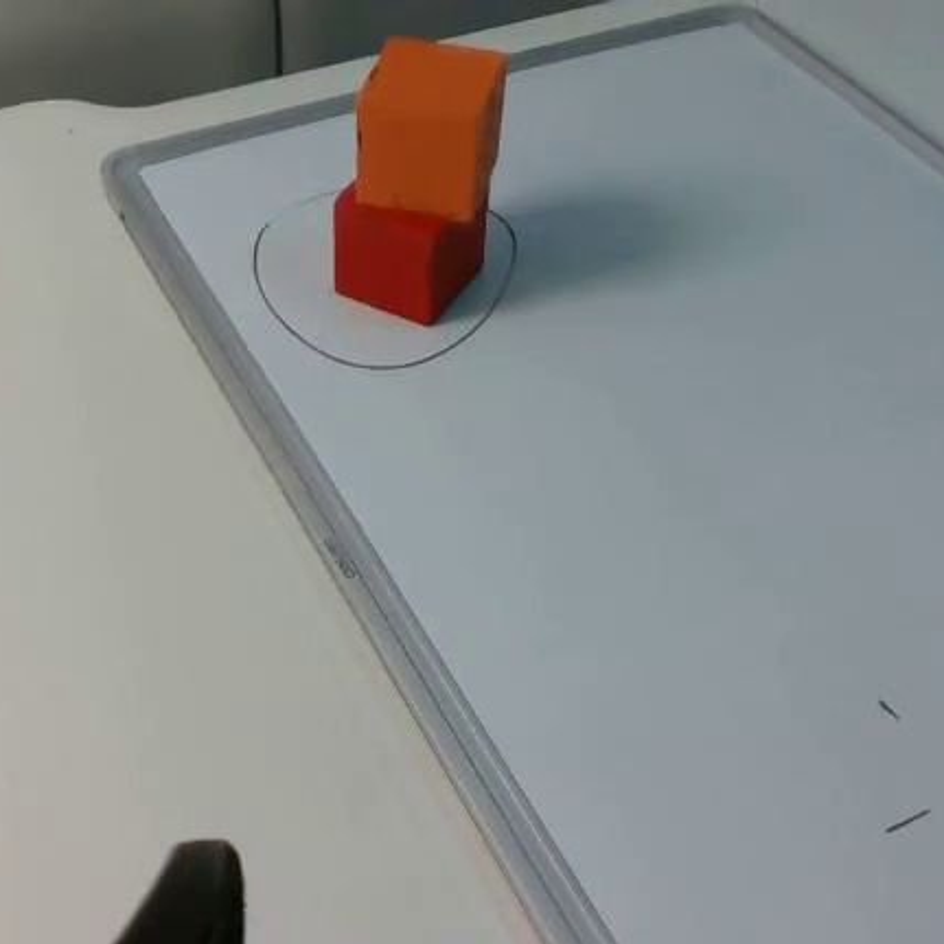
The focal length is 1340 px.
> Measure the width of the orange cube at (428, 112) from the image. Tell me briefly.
Looks like 6 centimetres.
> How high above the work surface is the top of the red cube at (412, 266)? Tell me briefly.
It reaches 6 centimetres.
